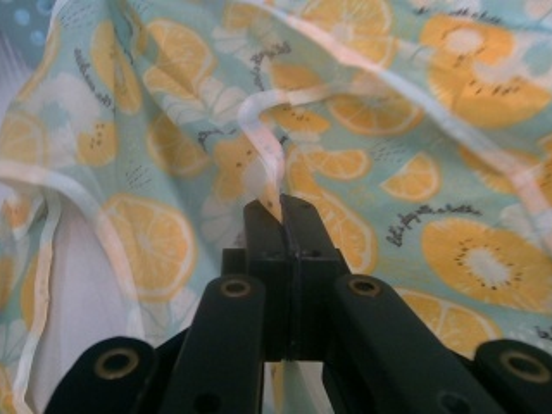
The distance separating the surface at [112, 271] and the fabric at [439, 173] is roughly 16.0 centimetres.
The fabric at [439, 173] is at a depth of 18.4 centimetres.
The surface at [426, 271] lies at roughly 16.3 centimetres from the camera.
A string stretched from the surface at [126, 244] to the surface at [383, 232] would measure 11.8 centimetres.
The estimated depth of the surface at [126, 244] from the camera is 17.1 centimetres.
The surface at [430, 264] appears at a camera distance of 16.5 centimetres.
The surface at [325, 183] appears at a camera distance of 18.7 centimetres.
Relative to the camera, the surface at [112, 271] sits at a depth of 16.8 centimetres.
